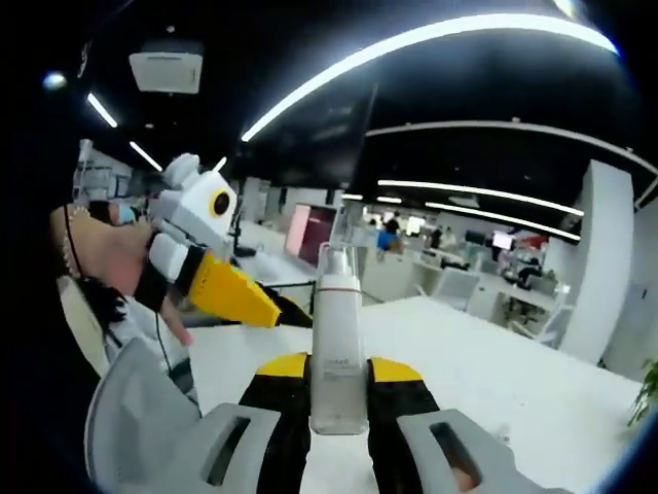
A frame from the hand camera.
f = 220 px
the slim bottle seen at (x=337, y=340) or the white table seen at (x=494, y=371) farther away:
the white table
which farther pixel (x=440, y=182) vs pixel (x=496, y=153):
pixel (x=440, y=182)
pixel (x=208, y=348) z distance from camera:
41.6 cm
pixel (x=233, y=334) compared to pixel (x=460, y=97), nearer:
pixel (x=233, y=334)
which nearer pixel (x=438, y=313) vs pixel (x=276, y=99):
pixel (x=438, y=313)
